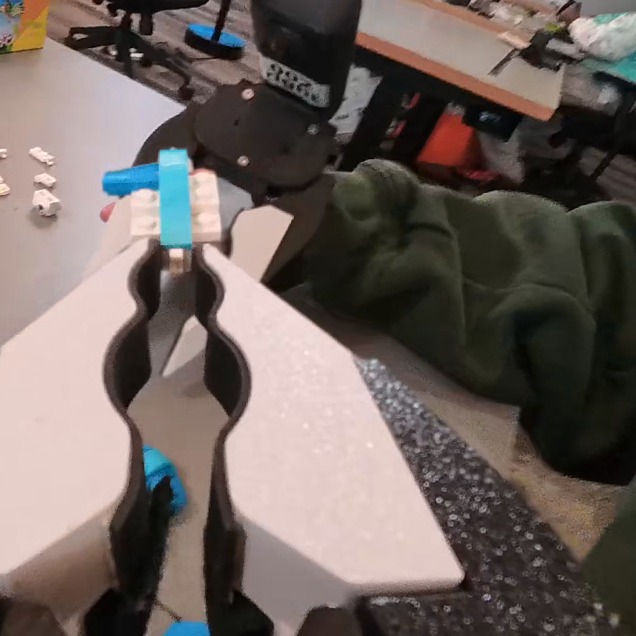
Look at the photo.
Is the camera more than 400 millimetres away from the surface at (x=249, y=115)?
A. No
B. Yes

A

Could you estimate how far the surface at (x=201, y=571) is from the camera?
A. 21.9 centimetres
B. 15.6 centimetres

A

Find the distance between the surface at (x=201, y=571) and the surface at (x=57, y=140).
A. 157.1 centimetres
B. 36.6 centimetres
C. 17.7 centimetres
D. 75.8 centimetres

B

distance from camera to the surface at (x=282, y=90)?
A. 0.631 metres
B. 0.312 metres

B

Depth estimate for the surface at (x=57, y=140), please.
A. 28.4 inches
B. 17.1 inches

B

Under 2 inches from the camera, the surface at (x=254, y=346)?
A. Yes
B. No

B

